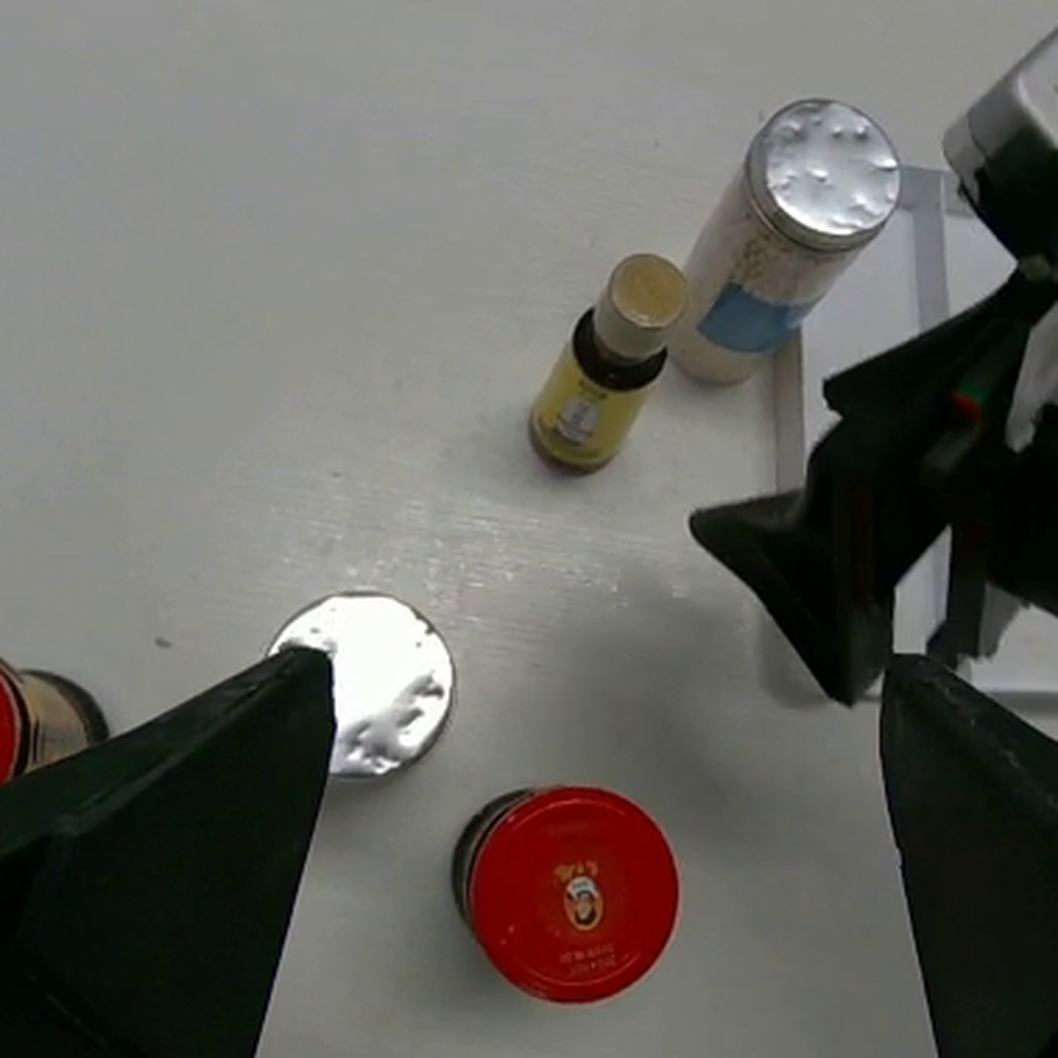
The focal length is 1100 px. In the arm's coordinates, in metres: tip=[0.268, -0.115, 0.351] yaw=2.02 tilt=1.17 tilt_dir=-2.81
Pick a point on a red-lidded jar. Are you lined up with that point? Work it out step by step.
Red-lidded jar: at (565, 877)
Spot straight below the gripper: (419, 791)
Offset right in the picture ~ 0.037 m
Offset up in the picture ~ -0.032 m
Picture right, in the arm's axes = (cos(yaw), sin(yaw)) = (cos(2.02), sin(2.02)) = (-0.434, 0.901)
Picture up, in the arm's axes = (-sin(yaw), cos(yaw)) = (-0.901, -0.434)
Move = offset right * picture right + offset up * picture up = 0.037 * (-0.434, 0.901) + (-0.032) * (-0.901, -0.434) = (0.013, 0.047) m
New position = tip + move = (0.268, -0.115) + (0.013, 0.047) = (0.281, -0.068) m
Length of the move = sqrt(0.013**2 + 0.047**2) = 0.049 m
Lined up (within 0.02 m)? 0.049 >= 0.02, so no
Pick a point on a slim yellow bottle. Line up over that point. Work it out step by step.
Slim yellow bottle: at (584, 414)
Spot straight below the gripper: (419, 791)
Offset right in the picture ~ 0.052 m
Offset up in the picture ~ 0.146 m
Picture right, in the arm's axes = (cos(yaw), sin(yaw)) = (cos(2.02), sin(2.02)) = (-0.434, 0.901)
Picture up, in the arm's axes = (-sin(yaw), cos(yaw)) = (-0.901, -0.434)
Move = offset right * picture right + offset up * picture up = 0.052 * (-0.434, 0.901) + 0.146 * (-0.901, -0.434) = (-0.154, -0.017) m
New position = tip + move = (0.268, -0.115) + (-0.154, -0.017) = (0.114, -0.132) m
Length of the move = sqrt((-0.154)**2 + (-0.017)**2) = 0.155 m
Lined up to begin with (within 0.02 m)? 0.155 >= 0.02, so no
